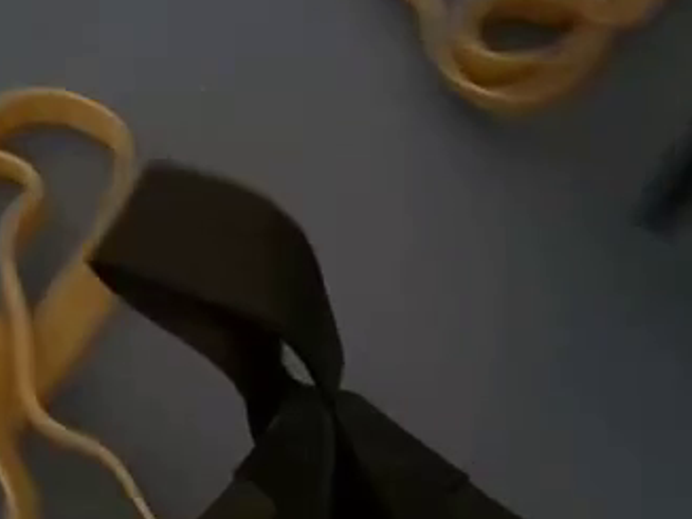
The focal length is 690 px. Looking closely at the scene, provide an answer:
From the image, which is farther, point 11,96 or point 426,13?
point 426,13

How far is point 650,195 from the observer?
0.787 feet

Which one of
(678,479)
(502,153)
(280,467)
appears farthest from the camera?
(502,153)

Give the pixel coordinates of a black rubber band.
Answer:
(225,270)

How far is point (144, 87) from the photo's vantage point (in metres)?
0.23

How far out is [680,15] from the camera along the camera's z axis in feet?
0.89

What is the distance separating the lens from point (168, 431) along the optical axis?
0.19 metres

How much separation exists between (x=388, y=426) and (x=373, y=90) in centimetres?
17.2

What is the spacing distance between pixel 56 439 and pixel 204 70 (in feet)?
0.44

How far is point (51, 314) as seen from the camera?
0.19m

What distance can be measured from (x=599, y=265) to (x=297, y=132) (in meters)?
0.11

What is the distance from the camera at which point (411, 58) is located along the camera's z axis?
0.25 metres

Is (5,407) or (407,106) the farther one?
(407,106)

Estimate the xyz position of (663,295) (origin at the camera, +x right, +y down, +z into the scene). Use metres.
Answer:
(0.099, 0.012, 0.226)

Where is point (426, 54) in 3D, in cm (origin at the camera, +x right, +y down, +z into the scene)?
(2.7, -7.2, 25.2)

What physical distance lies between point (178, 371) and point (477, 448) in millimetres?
90

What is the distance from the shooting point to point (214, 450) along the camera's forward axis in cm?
19.0

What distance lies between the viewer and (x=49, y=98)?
21.3cm
